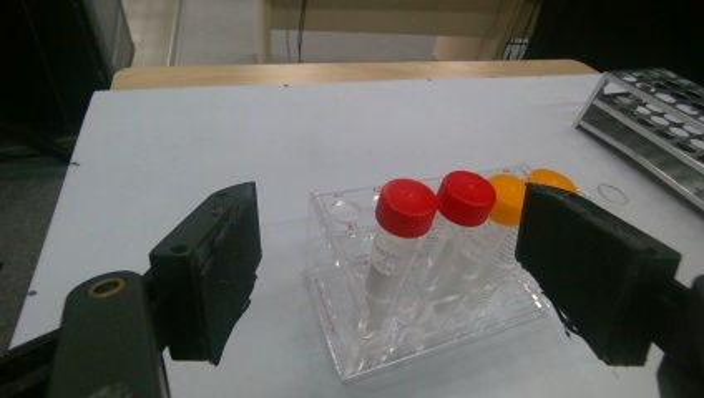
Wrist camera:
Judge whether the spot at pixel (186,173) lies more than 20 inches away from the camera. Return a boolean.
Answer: False
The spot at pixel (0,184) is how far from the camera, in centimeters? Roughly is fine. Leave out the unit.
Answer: 115
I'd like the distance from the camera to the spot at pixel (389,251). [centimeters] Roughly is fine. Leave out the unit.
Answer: 14
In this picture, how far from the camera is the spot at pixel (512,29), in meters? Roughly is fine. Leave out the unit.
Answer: 1.67
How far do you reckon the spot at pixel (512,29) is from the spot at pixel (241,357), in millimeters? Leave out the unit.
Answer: 1901
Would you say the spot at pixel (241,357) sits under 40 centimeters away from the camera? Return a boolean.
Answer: True
